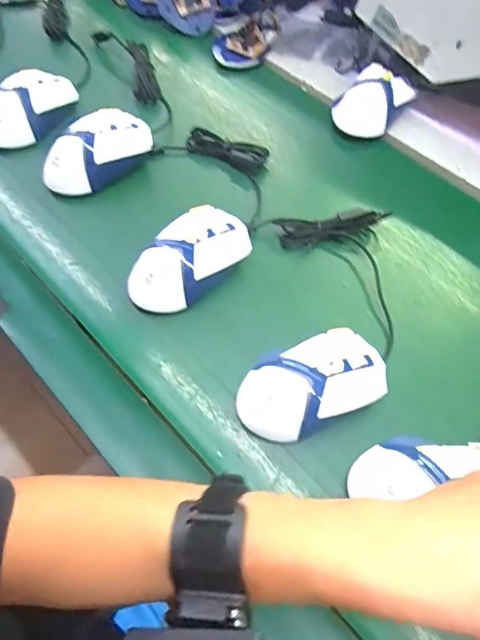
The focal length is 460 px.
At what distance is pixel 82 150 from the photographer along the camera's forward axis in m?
0.48

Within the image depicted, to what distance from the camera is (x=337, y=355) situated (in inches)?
14.26

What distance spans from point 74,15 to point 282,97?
15.75 inches

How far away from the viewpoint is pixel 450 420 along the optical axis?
37.2 centimetres

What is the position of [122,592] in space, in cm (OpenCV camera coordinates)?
(-6.0, 13.9, 23.1)

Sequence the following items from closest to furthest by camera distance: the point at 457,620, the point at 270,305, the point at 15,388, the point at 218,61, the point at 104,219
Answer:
1. the point at 457,620
2. the point at 270,305
3. the point at 104,219
4. the point at 218,61
5. the point at 15,388

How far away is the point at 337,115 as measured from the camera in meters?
0.56

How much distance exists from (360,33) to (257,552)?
2.319 feet

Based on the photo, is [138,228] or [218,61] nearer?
[138,228]

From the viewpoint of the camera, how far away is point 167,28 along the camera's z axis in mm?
691

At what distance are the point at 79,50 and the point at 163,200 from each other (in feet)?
1.12

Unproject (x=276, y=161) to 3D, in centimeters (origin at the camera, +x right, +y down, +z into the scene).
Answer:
(4.4, -18.9, 54.3)

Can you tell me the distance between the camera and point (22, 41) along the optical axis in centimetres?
66.8

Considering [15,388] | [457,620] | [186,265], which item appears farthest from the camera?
[15,388]

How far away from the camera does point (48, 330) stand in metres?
0.41

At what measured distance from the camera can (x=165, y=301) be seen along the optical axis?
1.343 ft

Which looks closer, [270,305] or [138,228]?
[270,305]

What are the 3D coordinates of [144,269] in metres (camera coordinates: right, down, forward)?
(-0.084, -0.045, 0.401)

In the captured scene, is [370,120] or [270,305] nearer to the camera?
[270,305]

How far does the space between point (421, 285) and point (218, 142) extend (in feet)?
0.91

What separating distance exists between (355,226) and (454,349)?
0.15 meters

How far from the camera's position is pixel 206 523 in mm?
220

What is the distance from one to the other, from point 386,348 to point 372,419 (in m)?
0.07
